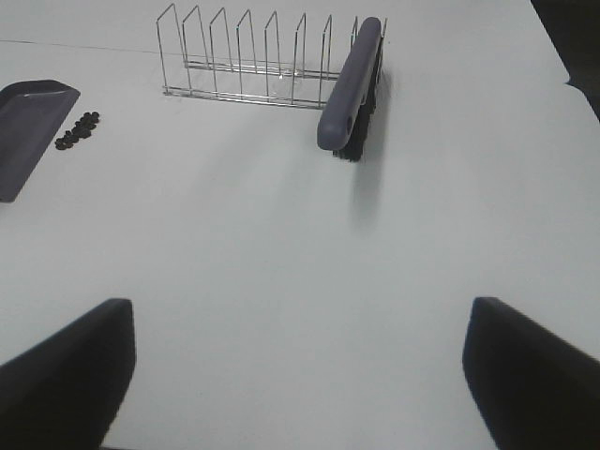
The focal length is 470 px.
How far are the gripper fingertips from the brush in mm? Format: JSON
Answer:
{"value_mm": 374}
